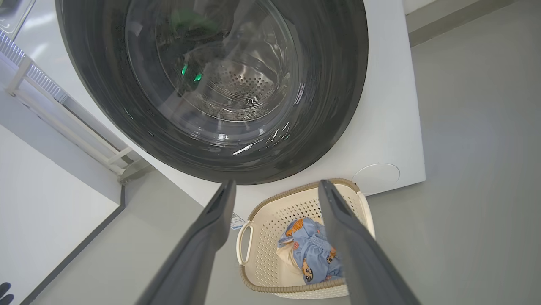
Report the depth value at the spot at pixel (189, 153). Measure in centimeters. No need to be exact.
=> 44 cm, roughly.
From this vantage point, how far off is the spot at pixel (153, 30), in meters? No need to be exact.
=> Estimated at 0.33 m.
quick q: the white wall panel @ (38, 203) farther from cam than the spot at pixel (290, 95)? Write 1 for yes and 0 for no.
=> 1
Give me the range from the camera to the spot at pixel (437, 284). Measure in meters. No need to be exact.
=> 0.36 m or so.
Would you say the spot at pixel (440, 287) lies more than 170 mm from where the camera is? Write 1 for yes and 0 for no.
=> 1
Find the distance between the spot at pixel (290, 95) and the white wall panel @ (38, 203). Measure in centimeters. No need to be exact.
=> Roughly 156 cm in a straight line.
